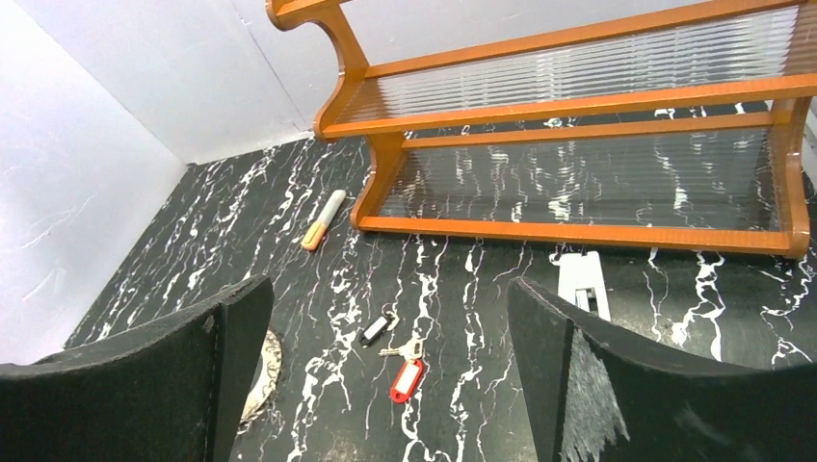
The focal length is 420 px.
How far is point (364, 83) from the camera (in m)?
0.58
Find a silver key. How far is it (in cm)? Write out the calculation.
Location: (409, 350)
Edge pixels: (387, 356), (422, 347)
Size in pixels = √((422 − 387)² + (356 − 347)²) = 36 px
Actual size ≈ 4.2 cm
Depth = focal length × actual size ÷ size in pixels = 420 × 4.2 ÷ 36 = 49.0 cm
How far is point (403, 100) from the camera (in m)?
0.52
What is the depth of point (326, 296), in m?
0.57
